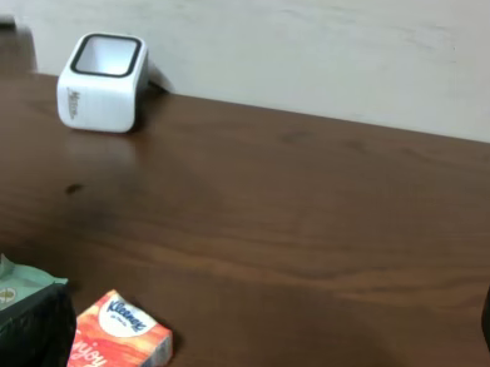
If the hand keeps moving straight where it points, how far until the fingertips are level with the small orange tissue packet?
0.092 meters.
How far must the end effector travel sideways and vertically to aim directly at the small orange tissue packet?
Left: 0.083 meters, down: 0.109 meters.
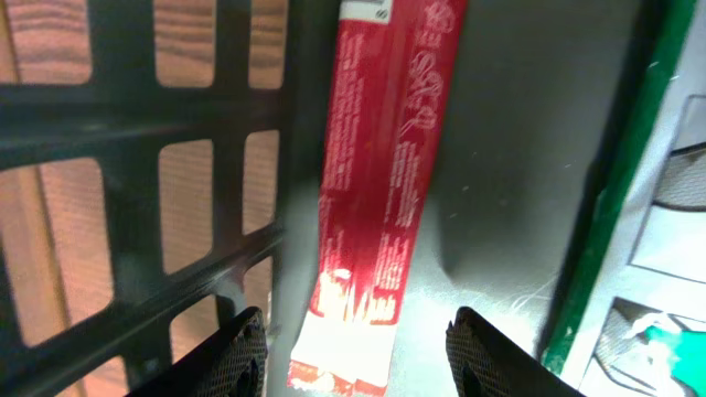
If the hand keeps moving straight where it points, how far until the fingertips are level with the red wrapper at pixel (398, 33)?
0.031 meters.
How far must the end effector travel sideways and vertically to aim directly at the red wrapper?
Right: 0.012 meters, up: 0.070 meters.
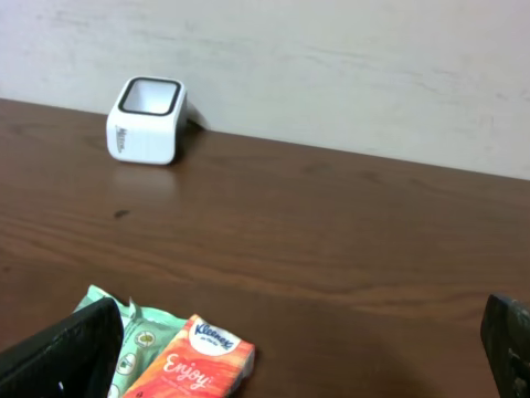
If the hand keeps moving straight where it points, how far until the fingertips are level with the pale teal foil packet at pixel (150, 325)?
0.109 meters.
How far must the end effector travel sideways and vertically to aim directly at the small orange tissue packet at pixel (202, 365)?
Left: 0.057 meters, down: 0.110 meters.
